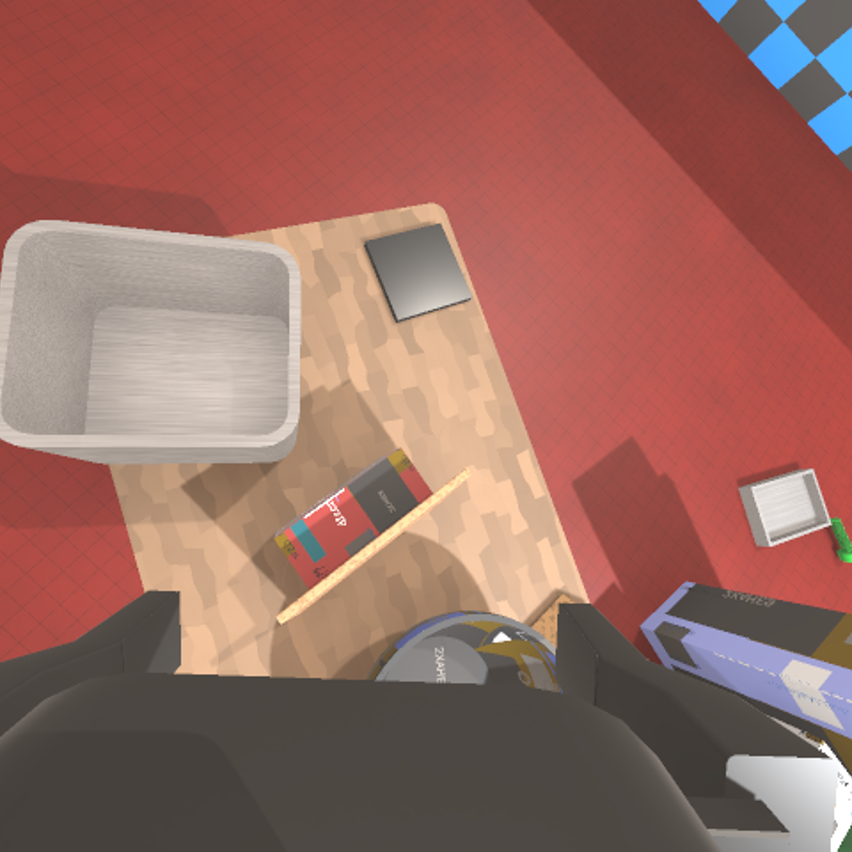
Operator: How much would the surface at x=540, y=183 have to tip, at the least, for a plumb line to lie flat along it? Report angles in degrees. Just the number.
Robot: 90
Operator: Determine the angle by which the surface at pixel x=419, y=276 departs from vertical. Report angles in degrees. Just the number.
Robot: 90
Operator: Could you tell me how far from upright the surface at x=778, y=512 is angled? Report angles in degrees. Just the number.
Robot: 90
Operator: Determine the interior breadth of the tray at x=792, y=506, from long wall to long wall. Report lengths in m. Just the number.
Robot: 0.04
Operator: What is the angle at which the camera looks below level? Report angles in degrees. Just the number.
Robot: 70
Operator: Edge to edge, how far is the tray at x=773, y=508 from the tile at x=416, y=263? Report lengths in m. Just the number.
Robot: 0.28
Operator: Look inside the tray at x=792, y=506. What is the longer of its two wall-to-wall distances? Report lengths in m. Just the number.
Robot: 0.07
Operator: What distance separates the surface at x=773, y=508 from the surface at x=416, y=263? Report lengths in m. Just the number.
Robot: 0.36
